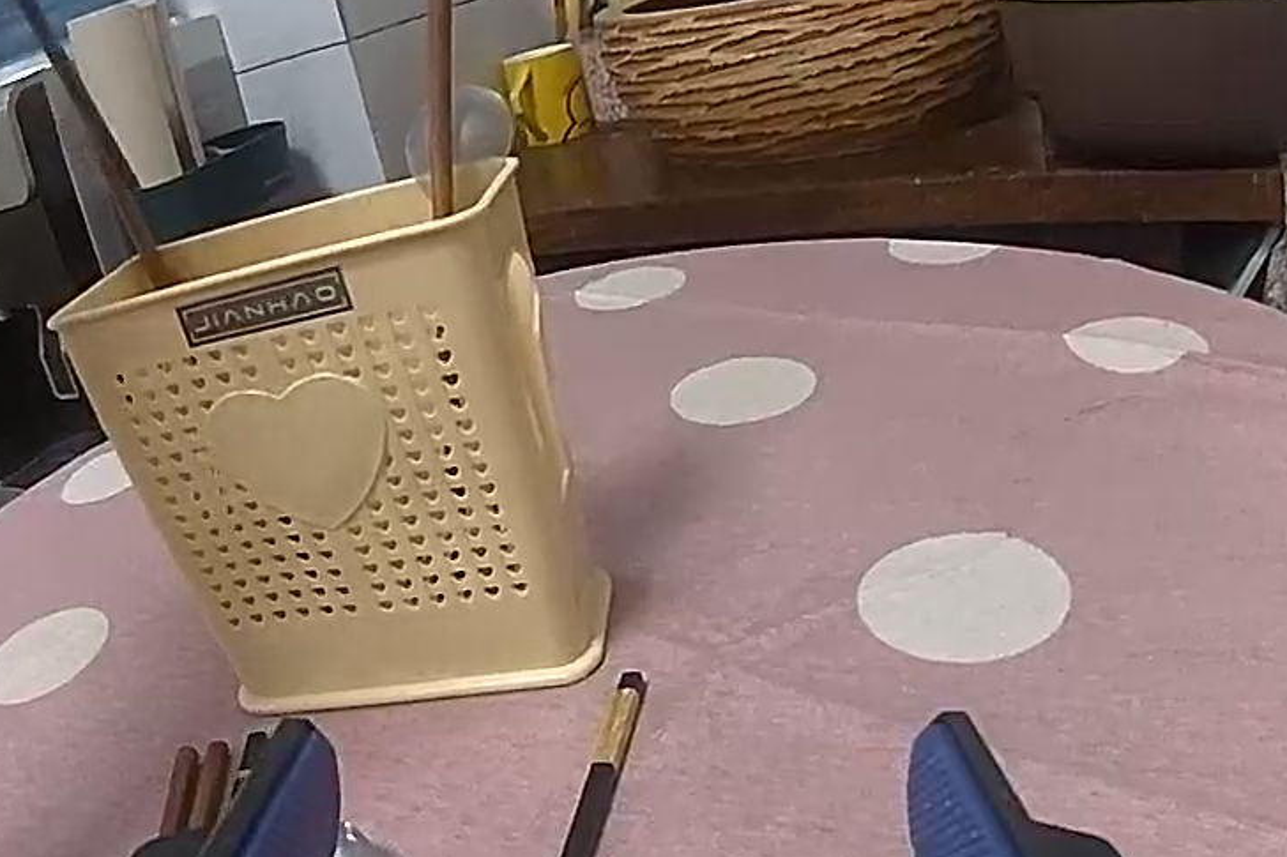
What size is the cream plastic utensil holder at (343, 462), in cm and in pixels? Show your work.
Actual size: about 16.9 cm
Edge pixels: (276, 217), (388, 702)
Size in the image = sqrt((388 - 276)^2 + (702 - 217)^2) = 498 px
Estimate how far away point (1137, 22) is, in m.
0.61
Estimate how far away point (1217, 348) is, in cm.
44.1
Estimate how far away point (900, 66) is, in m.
0.80
